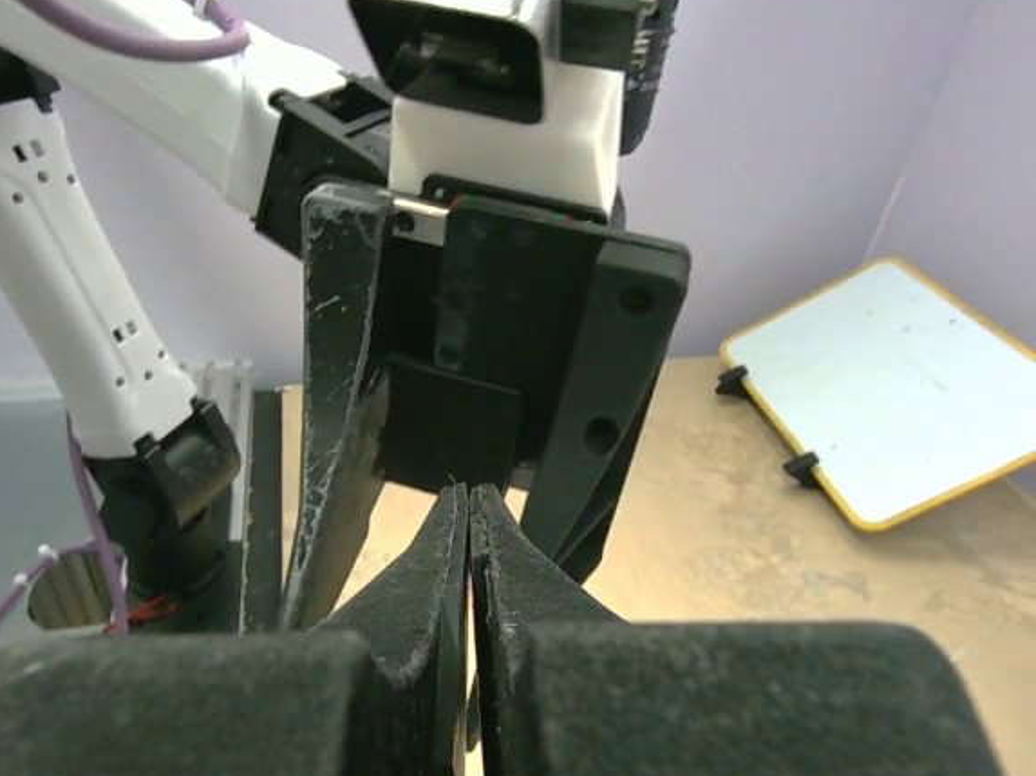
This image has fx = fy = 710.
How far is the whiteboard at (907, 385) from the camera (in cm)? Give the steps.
Real size ≈ 21.3 cm
Edge pixels: (792, 447), (1003, 334)
Size in the image = √((1003 - 792)² + (447 - 334)²) = 239 px
Depth = focal length × real size / size in the image = 710 × 21.3 / 239 = 63.3 cm
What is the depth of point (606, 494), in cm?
19.4
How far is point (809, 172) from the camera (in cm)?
77.7
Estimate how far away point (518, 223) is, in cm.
17.1
